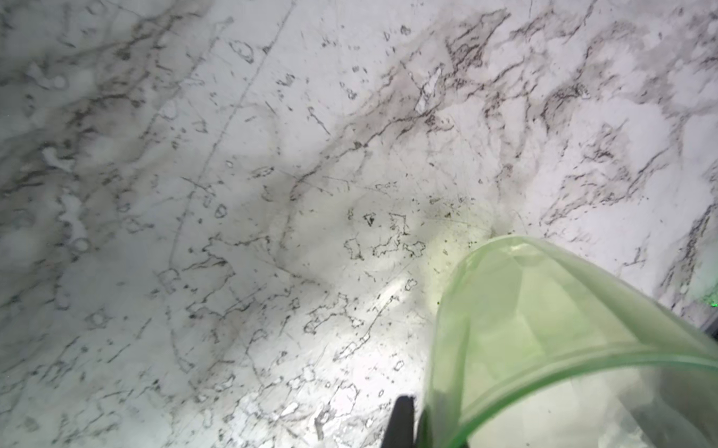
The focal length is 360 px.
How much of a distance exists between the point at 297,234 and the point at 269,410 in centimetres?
7.0

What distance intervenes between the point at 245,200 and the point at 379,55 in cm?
8.1

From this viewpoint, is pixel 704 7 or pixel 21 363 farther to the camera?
pixel 704 7

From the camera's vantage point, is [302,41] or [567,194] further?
[567,194]

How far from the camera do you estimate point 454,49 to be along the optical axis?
15.8 cm

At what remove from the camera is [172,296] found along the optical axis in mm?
152

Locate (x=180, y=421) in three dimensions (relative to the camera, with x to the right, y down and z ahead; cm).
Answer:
(-6.8, 7.2, 15.6)

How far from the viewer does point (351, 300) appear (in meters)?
0.16

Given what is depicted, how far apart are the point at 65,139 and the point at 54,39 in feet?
0.11

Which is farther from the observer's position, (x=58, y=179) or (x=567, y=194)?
(x=567, y=194)

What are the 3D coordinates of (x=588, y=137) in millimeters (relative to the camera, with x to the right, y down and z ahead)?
(121, -43, 170)

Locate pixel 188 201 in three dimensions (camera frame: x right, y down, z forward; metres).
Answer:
(-0.064, -0.009, 0.150)

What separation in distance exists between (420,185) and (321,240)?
0.05 m

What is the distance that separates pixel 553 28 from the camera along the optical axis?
16.3 cm

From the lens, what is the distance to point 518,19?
6.33 inches

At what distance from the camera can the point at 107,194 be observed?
147mm

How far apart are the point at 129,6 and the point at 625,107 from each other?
0.751 ft

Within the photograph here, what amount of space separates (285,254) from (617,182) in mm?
174

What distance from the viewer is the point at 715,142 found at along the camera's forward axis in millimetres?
181

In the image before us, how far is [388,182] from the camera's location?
15.9 cm

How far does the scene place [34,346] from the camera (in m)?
0.15
